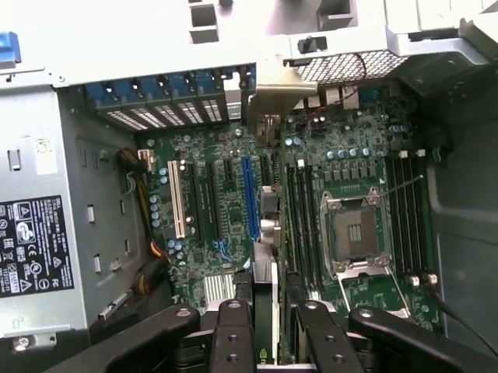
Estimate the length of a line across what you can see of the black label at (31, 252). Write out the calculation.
Real size ~ 6.4 cm
Edge pixels: (25, 200), (37, 293)
Size in pixels = sqrt((37 - 25)**2 + (293 - 200)**2) = 94 px
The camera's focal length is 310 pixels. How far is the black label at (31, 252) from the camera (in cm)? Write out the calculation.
Distance = focal length * real size / size in pixels = 310 * 6.4 / 94 = 21.1 cm
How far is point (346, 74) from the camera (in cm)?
28.8
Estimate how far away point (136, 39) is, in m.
0.363
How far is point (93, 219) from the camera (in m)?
0.232
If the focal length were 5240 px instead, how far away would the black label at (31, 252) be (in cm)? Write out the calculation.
Distance = focal length * real size / size in pixels = 5240 * 6.4 / 94 = 356.8 cm
